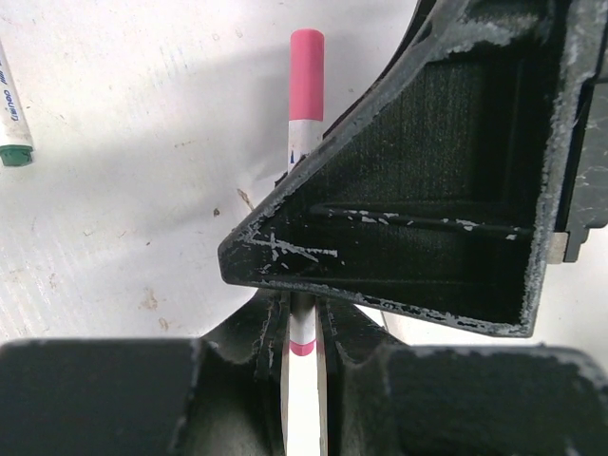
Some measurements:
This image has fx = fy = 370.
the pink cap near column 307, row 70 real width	1.2 centimeters.
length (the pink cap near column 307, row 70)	3.0 centimeters.
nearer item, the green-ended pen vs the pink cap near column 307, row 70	The pink cap.
